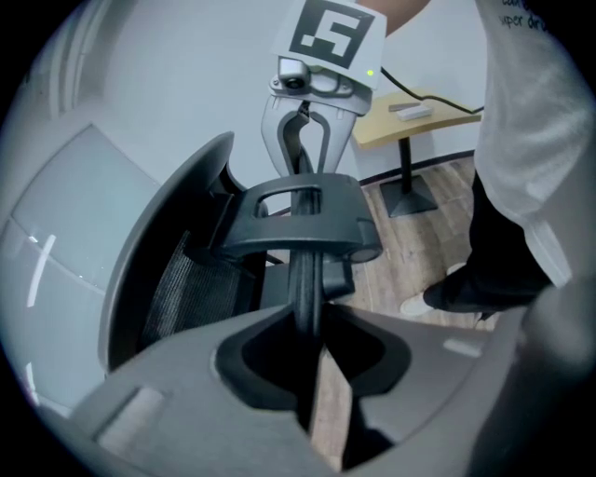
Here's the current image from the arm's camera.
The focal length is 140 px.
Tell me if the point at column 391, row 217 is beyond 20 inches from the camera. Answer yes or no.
Yes.

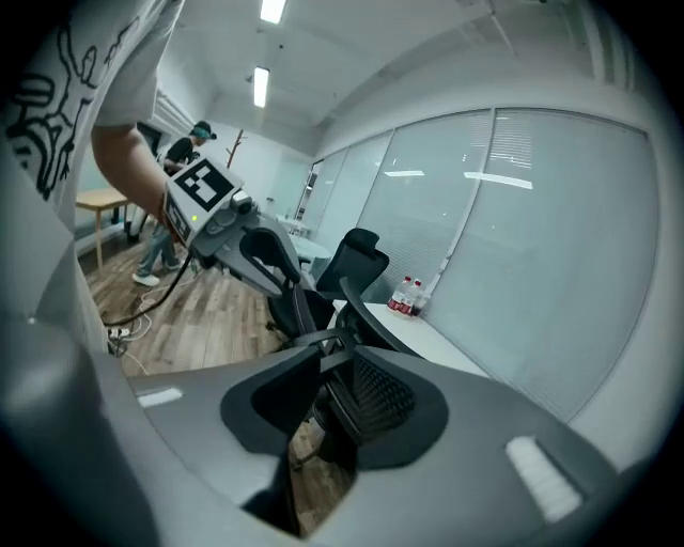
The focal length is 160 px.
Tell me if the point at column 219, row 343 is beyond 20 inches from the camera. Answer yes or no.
Yes.

